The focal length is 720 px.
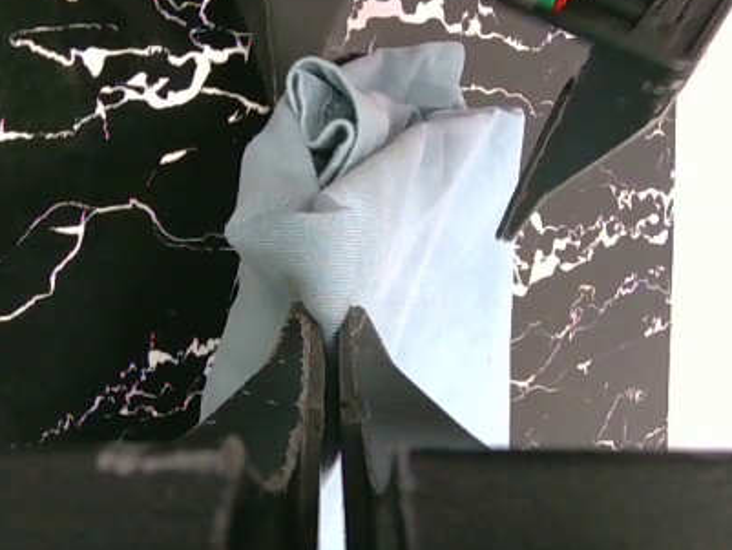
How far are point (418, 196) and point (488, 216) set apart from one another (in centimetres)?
6.3

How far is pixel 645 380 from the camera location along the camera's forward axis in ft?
1.70

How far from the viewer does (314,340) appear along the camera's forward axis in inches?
4.77

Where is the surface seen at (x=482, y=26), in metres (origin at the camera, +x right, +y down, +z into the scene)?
(0.057, -0.121, 0.344)

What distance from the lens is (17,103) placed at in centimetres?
19.6

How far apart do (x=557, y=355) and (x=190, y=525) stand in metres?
0.41

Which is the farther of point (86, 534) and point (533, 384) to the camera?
point (533, 384)

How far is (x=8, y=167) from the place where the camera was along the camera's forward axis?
19.7 cm

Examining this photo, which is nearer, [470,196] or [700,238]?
[470,196]

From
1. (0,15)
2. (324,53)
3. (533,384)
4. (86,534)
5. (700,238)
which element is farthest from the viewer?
(700,238)

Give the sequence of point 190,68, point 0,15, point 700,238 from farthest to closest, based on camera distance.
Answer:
1. point 700,238
2. point 190,68
3. point 0,15

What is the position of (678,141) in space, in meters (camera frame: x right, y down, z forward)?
(0.226, -0.097, 0.519)

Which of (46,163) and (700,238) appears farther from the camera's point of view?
(700,238)

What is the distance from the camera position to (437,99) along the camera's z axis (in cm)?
30.1

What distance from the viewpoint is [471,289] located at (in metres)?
0.31

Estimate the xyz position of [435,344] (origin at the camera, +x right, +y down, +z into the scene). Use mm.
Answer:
(28, 28, 295)

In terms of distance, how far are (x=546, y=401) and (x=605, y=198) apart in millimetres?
132

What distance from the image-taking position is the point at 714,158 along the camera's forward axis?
506 mm

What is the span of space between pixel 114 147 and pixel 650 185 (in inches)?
15.41

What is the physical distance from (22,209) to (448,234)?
0.16 metres

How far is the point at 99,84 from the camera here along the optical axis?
213 millimetres

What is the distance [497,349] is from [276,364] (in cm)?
22.7

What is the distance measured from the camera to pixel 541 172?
19.5cm
